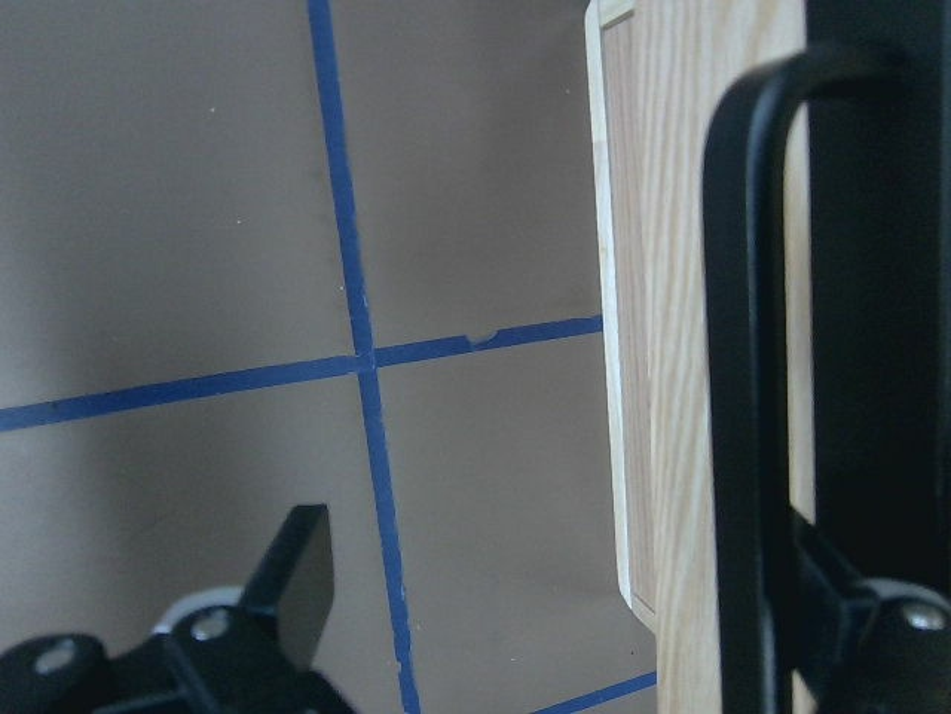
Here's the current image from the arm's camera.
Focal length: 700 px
Lateral shift needed to align the end effector with the handle?
=> Right 1.2 inches
the depth at the handle?
=> 4.3 inches
In the gripper's frame of reference, is the handle up or down from the jaws' axis, and how much?
=> Up 3.3 inches
